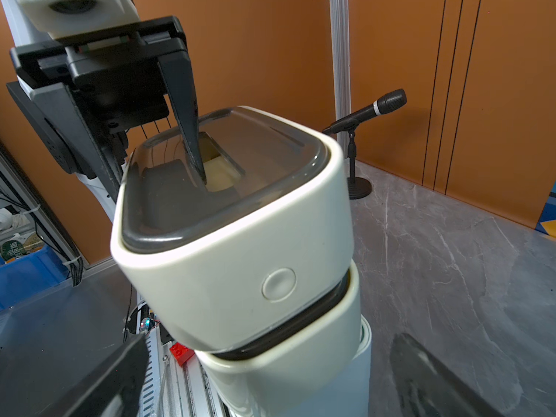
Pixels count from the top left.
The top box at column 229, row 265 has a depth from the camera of 96 mm.
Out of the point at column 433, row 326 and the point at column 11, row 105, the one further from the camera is the point at column 11, row 105.
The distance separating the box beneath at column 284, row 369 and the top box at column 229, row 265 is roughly 84 mm.
